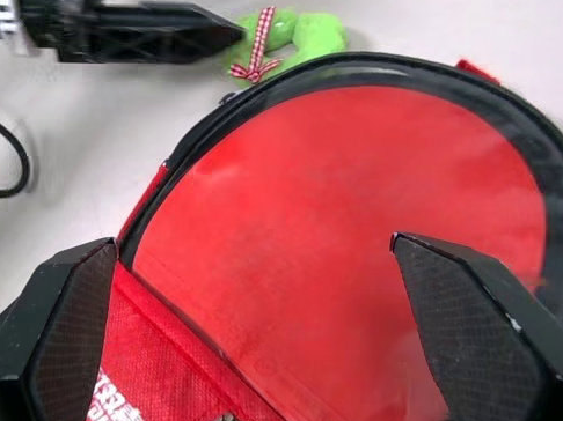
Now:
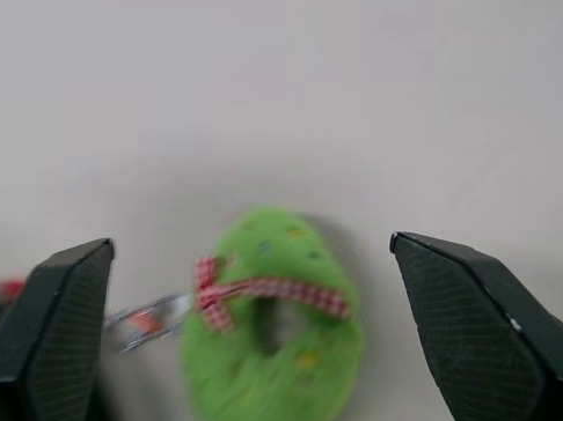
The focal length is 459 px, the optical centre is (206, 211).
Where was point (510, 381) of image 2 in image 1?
on the gripper
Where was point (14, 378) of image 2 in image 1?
on the gripper
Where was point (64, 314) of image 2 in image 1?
on the gripper
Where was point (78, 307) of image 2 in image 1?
on the gripper
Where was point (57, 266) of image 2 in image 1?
on the gripper
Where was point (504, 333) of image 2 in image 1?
on the gripper
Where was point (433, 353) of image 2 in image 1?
on the gripper
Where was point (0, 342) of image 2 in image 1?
on the gripper
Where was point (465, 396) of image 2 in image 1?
on the gripper
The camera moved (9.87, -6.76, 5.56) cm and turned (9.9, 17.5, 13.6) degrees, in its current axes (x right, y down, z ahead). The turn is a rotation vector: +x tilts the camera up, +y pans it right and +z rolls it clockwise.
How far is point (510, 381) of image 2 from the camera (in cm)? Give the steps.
Same point in image 1: it moves with the camera, so can't triangulate
Depth ≈ 6.5 cm
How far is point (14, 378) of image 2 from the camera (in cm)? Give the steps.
Same point in image 1: it moves with the camera, so can't triangulate
Depth ≈ 5.9 cm
